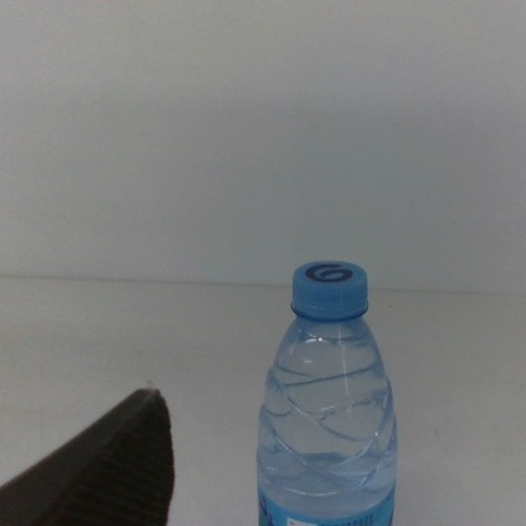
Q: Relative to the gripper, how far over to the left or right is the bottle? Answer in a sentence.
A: With respect to the gripper tips, the lateral displacement of the bottle is 1.2 cm to the left.
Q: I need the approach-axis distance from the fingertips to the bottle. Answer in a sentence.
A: The gripper's remaining advance to be level with the bottle is 12.8 cm.
